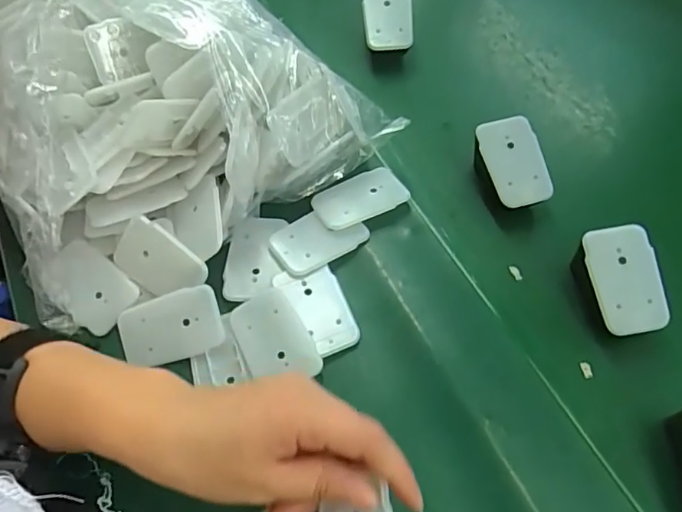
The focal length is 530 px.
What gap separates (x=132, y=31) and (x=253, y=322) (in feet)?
0.732

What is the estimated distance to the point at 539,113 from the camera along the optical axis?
45.2cm

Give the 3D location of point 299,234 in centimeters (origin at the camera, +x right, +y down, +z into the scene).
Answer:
(-3.0, -1.5, 38.8)

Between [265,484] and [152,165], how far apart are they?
0.243 metres

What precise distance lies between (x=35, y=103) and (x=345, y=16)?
39.2 centimetres

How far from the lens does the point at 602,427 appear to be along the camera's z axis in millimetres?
330

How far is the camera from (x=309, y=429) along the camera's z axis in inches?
9.60

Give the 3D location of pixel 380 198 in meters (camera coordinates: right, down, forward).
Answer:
(0.029, -0.043, 0.398)

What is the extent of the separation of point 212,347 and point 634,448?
0.273 metres

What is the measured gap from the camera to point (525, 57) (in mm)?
481

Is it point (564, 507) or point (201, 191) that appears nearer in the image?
point (564, 507)

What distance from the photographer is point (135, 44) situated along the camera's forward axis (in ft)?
1.271

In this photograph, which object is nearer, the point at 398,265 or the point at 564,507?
the point at 564,507

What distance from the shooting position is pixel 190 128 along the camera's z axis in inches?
14.80

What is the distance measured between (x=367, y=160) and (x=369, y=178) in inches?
0.53

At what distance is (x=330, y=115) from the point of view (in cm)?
38.2

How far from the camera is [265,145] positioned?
0.374 meters

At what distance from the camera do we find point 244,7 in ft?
1.252

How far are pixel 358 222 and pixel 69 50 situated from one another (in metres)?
0.239

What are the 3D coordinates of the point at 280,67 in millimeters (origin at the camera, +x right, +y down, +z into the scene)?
(-42, -131, 371)
